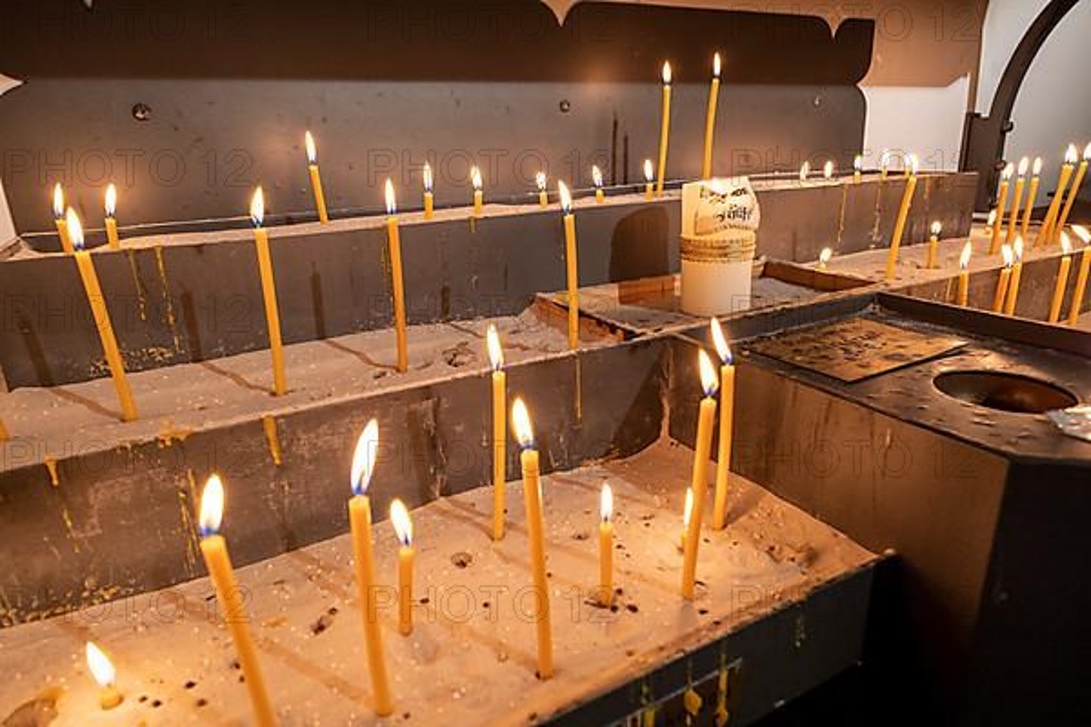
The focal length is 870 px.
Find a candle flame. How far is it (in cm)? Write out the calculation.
Pixel: (364, 458)
Opposite edges: (357, 493), (373, 420)
Size in the image = sqrt((373 - 357)^2 + (493 - 420)^2) = 75 px
Real size: about 4.0 cm
Depth = focal length * real size / size in the image = 870 * 4.0 / 75 = 46.4 cm
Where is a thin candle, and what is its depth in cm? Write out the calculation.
Pixel: (368, 566)
Opposite edges: (364, 428), (379, 715)
Size in the image = sqrt((379 - 364)^2 + (715 - 428)^2) = 287 px
Real size: about 15.6 cm
Depth = focal length * real size / size in the image = 870 * 15.6 / 287 = 47.3 cm
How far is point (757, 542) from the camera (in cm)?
67.7
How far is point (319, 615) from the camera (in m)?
0.61
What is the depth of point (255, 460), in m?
0.65
